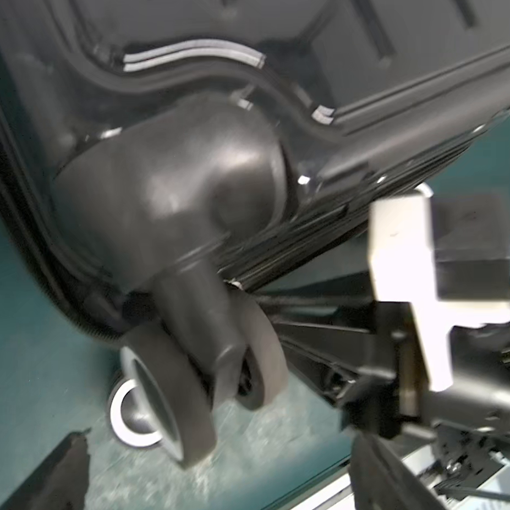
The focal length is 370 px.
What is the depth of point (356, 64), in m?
0.156
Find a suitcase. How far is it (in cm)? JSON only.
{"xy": [188, 91], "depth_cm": 12.3}
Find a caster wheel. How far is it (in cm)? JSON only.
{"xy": [133, 428], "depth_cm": 29.6}
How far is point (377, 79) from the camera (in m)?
0.160
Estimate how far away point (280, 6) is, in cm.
14.5
